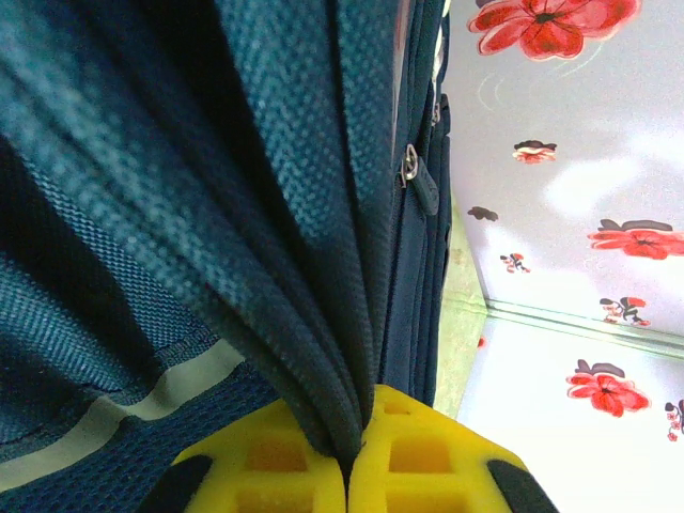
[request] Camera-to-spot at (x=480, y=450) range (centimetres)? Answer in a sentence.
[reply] It's about 6.5 centimeters away.
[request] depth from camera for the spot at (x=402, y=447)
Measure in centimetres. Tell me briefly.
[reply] 6.9 centimeters, roughly.
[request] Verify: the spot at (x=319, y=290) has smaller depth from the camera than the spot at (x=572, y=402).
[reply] Yes.
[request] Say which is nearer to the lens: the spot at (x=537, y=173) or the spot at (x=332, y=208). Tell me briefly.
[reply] The spot at (x=332, y=208), by the look of it.
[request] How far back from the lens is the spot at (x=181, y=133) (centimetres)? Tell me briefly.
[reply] 4.8 centimeters, roughly.
